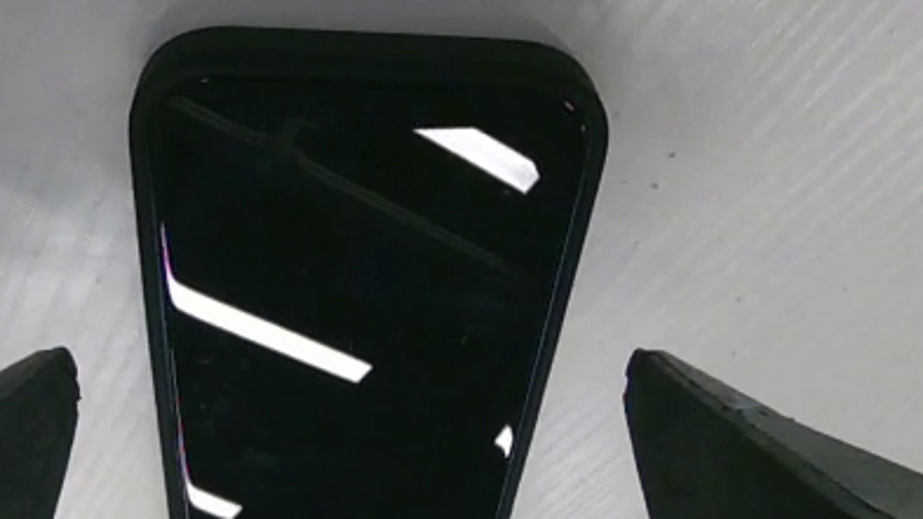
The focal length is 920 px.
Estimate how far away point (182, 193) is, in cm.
15.1
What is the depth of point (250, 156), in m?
0.147
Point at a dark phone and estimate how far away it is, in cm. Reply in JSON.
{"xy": [362, 205], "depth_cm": 15.4}
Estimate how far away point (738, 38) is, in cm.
14.5
